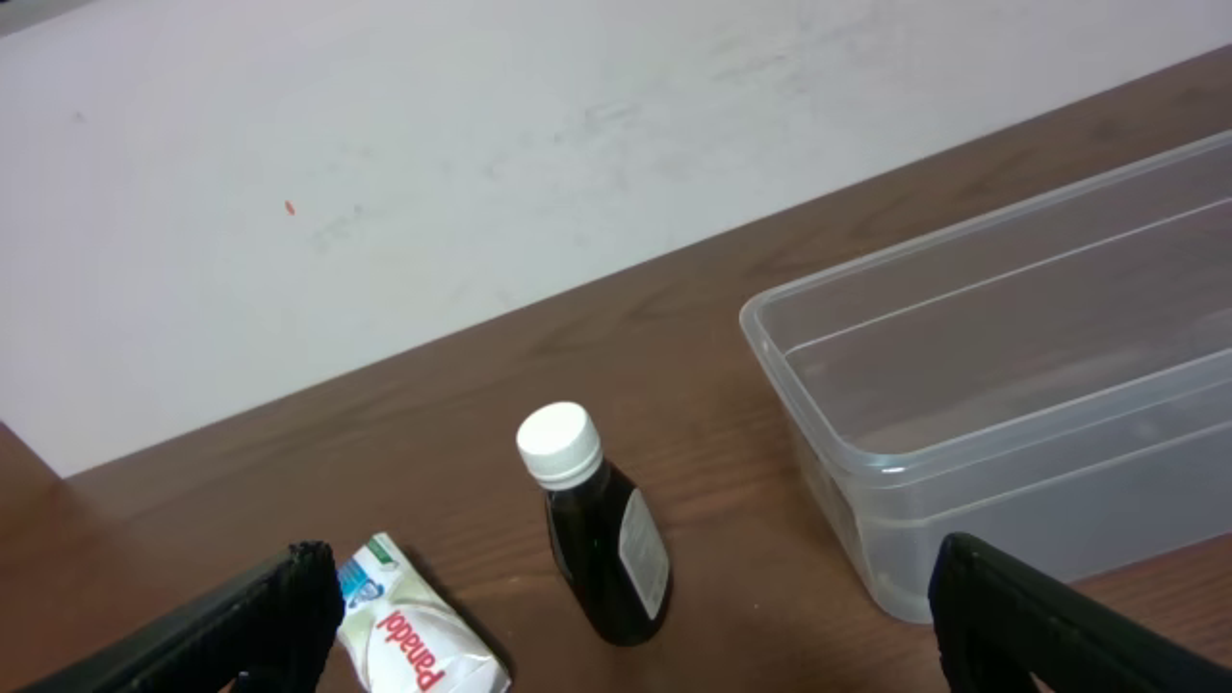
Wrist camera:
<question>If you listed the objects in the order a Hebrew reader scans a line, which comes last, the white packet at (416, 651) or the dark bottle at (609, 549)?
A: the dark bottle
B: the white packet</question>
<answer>B</answer>
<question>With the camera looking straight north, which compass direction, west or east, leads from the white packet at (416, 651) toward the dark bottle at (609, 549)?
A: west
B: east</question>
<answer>B</answer>
